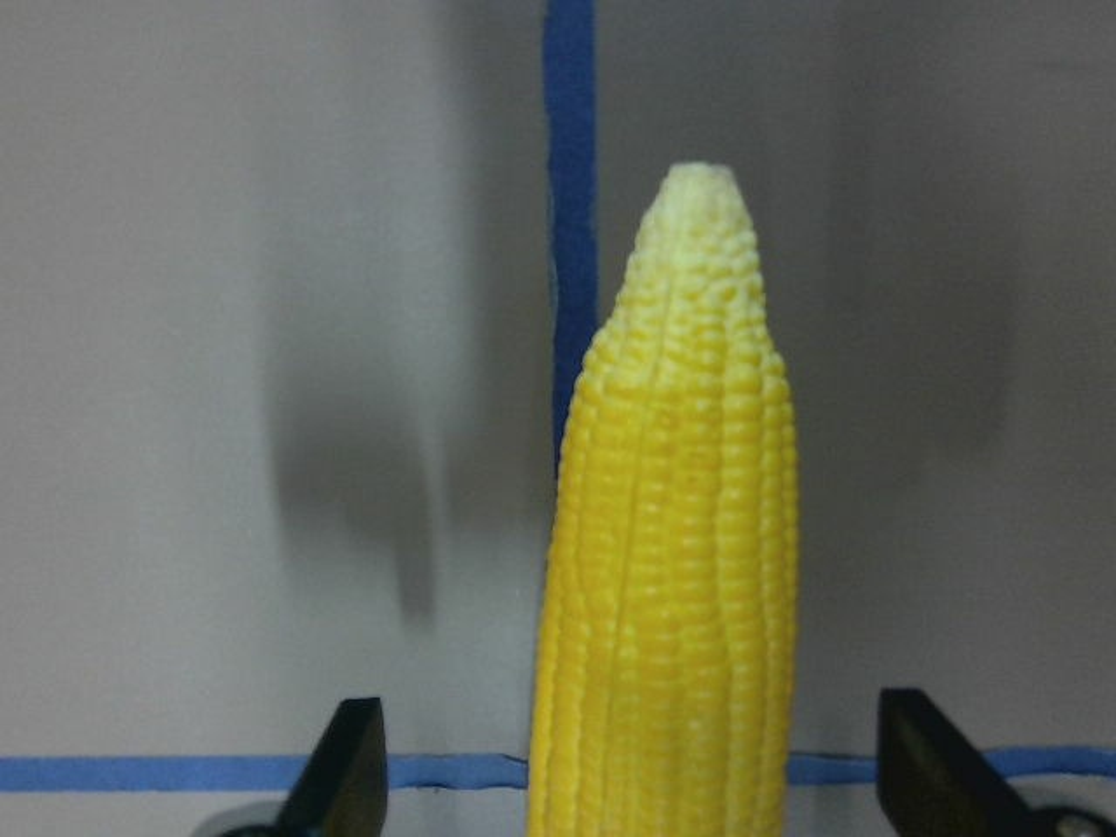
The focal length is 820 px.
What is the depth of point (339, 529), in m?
0.195
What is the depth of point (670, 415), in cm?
13.9
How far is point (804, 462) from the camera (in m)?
0.189
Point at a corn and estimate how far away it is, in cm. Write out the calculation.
Position in the image: (665, 672)
Opposite edges: (558, 496), (795, 512)
Apparent span = √((795 − 558)² + (512 − 496)²) = 238 px
Real span ≈ 4.4 cm
Depth = focal length × real span ÷ apparent span = 820 × 4.4 ÷ 238 = 15.2 cm
